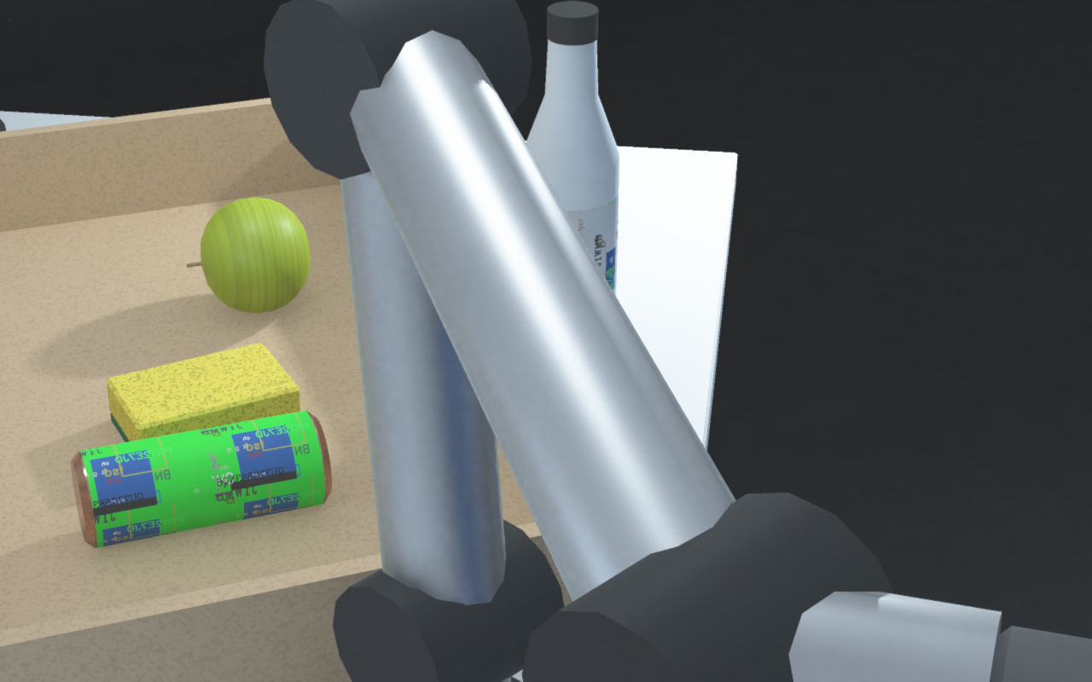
The spot at pixel column 925, row 46 lies at roughly 3.97 metres from the camera.
The can at column 200, row 478 is at a depth of 1.03 metres.
Comparing the sponge at column 201, row 393 with the spot at pixel column 130, row 131, the nearer to the camera is the sponge at column 201, row 393.
Comparing the spot at pixel column 736, row 436 and the spot at pixel column 247, row 615, the smaller distance from the camera belongs to the spot at pixel column 247, row 615.
Between the spot at pixel column 30, row 521 and the spot at pixel column 221, row 606, the one more in the foreground is the spot at pixel column 221, row 606.
The z-distance from the camera to the spot at pixel column 1046, row 551 is 2.38 metres.
The distance separating the can at column 200, row 478 and the sponge at column 201, row 393 is roughly 0.11 metres.
